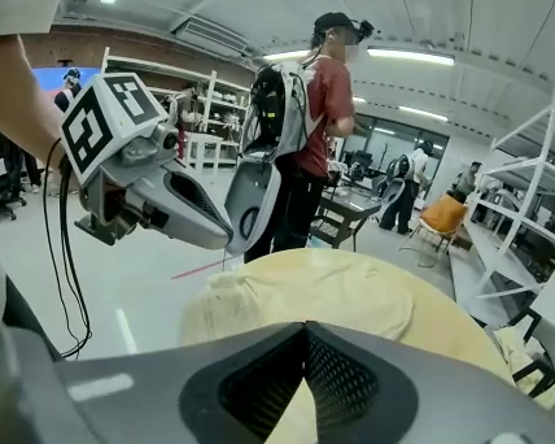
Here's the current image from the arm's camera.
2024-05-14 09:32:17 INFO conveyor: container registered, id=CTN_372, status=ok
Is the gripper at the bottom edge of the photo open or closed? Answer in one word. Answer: Closed
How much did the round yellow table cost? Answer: Can't tell from the photo.
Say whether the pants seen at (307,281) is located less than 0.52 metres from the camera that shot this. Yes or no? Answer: yes
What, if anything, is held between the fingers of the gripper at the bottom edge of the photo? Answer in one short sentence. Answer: It doesn't appear to be holding anything.
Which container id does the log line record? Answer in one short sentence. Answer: The container id is CTN_372.
